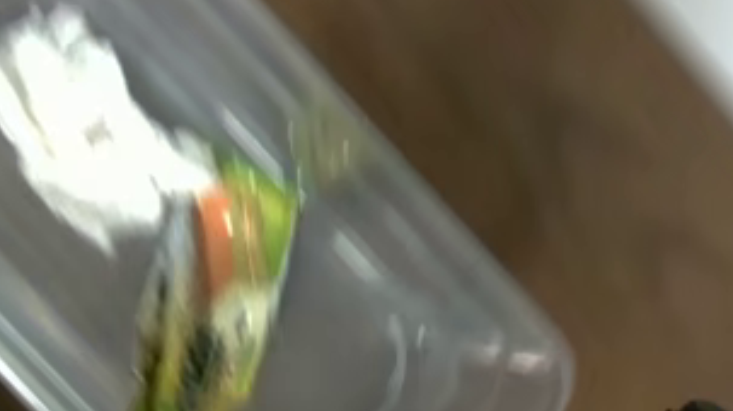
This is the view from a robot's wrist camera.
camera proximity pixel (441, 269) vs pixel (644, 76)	pixel (441, 269)
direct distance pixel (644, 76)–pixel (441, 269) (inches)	6.7
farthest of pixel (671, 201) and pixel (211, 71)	pixel (671, 201)
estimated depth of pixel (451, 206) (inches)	15.6
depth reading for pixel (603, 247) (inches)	16.6
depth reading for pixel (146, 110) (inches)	12.9
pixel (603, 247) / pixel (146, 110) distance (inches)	9.6
